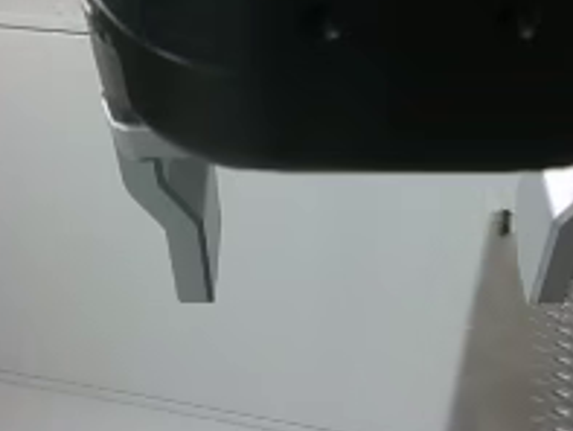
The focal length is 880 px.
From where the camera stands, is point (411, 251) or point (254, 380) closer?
point (411, 251)

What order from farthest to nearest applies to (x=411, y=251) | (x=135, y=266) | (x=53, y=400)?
(x=53, y=400) > (x=135, y=266) > (x=411, y=251)

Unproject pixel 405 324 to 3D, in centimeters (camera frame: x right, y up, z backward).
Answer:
(19.0, -17.4, -140.1)

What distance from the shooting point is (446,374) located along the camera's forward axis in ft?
4.646

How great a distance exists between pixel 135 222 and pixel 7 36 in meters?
0.352

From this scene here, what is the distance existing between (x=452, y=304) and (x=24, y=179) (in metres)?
0.740

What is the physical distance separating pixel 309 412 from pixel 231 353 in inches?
6.70

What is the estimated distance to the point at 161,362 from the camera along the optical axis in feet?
5.183

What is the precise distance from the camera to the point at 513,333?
1.988 feet

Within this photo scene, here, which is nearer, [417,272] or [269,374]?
[417,272]

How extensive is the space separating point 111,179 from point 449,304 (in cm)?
57.9

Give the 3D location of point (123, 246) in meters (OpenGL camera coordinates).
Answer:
(-0.275, -0.052, -1.498)

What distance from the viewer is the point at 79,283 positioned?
1.561m

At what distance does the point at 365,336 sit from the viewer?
4.694 ft

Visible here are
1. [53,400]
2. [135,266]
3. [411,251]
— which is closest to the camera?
[411,251]

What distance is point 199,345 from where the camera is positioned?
1.538 meters

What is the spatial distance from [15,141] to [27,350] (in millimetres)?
417

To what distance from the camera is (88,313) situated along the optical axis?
1581 mm

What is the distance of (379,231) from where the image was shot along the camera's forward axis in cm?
134.2

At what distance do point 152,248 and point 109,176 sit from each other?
141mm

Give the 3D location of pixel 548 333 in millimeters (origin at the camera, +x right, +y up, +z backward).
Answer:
(181, -82, -606)

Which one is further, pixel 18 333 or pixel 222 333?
pixel 18 333

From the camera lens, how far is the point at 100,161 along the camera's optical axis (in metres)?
1.443
